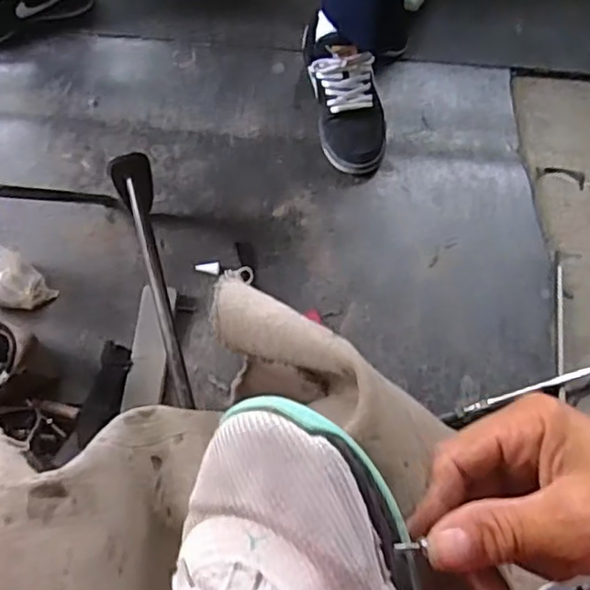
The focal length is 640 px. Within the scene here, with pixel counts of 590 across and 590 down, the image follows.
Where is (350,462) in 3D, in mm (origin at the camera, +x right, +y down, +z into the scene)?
(23, 70, 278)

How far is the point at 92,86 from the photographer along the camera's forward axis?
951 mm

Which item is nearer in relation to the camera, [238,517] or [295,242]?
[238,517]

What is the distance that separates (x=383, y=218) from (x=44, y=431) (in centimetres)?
50.6

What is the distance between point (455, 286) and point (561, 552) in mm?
608

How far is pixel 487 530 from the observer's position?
278mm

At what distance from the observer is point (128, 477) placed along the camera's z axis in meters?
0.42

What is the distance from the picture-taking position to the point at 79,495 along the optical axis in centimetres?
36.1

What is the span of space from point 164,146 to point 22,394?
389mm

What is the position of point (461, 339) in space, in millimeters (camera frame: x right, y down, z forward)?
(207, 55, 826)

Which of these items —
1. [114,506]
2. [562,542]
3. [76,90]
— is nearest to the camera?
[562,542]

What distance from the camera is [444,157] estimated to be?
927 millimetres

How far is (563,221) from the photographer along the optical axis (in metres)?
0.90

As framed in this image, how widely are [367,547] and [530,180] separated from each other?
75.7 cm

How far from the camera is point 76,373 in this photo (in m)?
0.78

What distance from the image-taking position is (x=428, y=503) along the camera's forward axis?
29.4cm

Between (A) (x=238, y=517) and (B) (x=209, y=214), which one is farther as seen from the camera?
(B) (x=209, y=214)

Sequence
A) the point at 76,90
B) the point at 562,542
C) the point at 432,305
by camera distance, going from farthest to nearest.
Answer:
the point at 76,90 > the point at 432,305 > the point at 562,542

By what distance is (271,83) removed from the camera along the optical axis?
96.2cm

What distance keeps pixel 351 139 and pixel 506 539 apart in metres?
0.68

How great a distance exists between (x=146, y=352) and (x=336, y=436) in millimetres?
541

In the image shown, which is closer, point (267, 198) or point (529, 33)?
point (267, 198)

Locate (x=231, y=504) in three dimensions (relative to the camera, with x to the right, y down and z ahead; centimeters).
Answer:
(-2.7, 8.7, 27.8)
